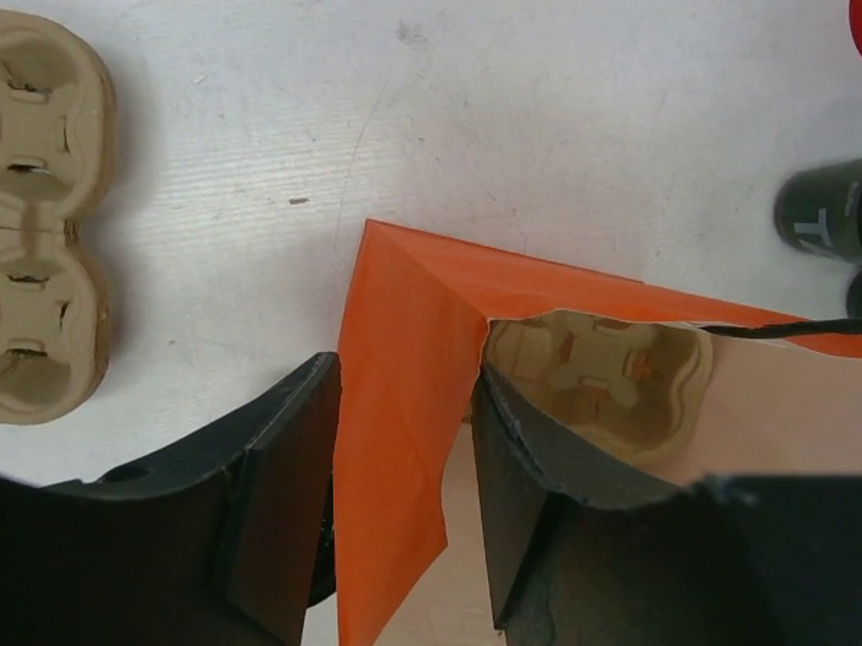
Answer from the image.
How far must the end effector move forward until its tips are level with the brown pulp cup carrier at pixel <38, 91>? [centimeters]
approx. 20.9 cm
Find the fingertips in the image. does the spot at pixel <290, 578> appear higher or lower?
lower
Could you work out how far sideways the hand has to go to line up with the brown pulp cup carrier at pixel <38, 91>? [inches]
8.5 in to the left
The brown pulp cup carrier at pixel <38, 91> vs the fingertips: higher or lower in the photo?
higher
